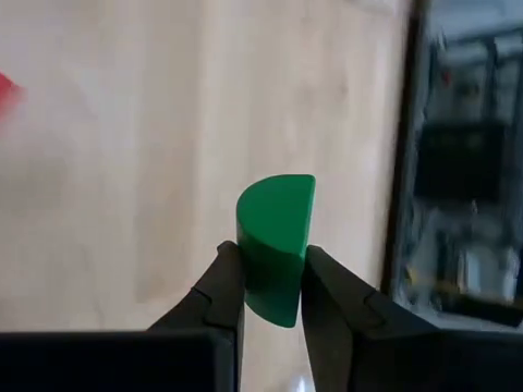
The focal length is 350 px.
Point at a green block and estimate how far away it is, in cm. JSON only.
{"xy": [275, 203], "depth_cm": 11.0}
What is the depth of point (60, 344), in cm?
3.5
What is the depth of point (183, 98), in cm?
25.5
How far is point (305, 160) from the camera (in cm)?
34.9
